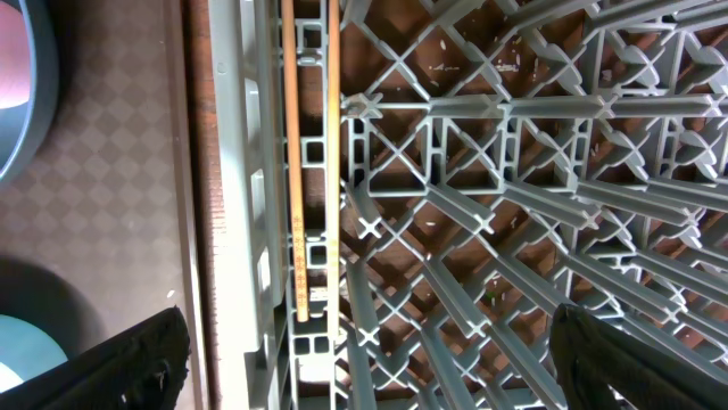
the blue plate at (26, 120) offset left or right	16.0 cm left.
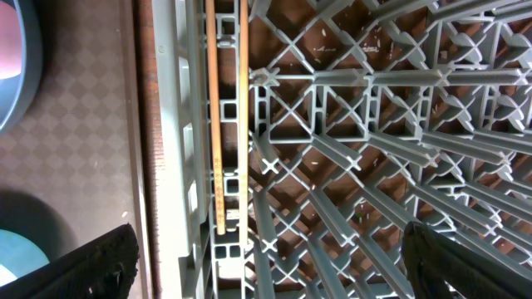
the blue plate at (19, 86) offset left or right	16.0 cm left.
